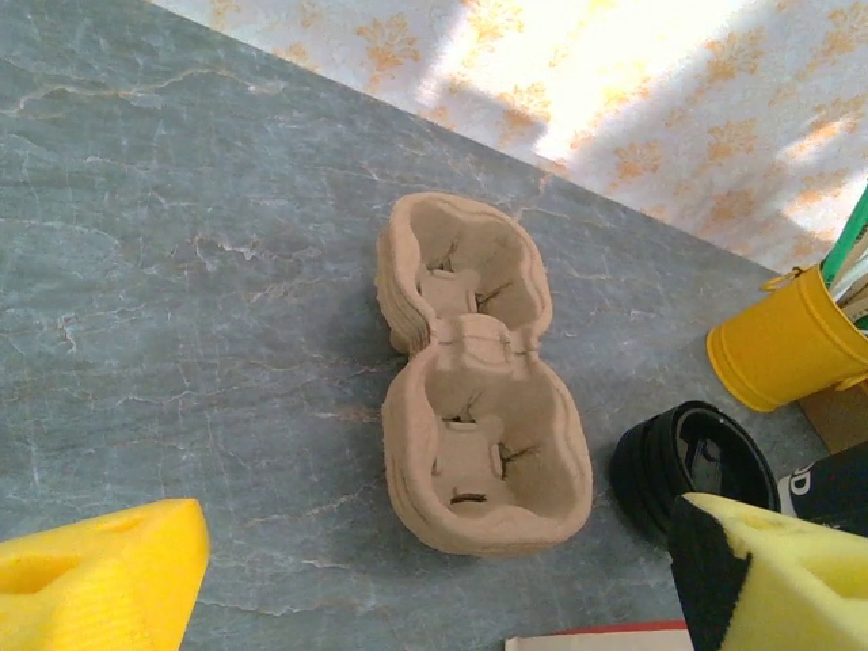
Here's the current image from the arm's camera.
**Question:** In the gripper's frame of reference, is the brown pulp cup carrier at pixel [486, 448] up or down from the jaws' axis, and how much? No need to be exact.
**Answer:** Move 0.12 m down.

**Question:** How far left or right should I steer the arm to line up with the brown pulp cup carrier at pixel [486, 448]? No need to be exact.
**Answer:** Just about 0.03 m to the right.

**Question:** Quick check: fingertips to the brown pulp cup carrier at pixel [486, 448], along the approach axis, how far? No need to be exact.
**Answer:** About 0.18 m along the axis.

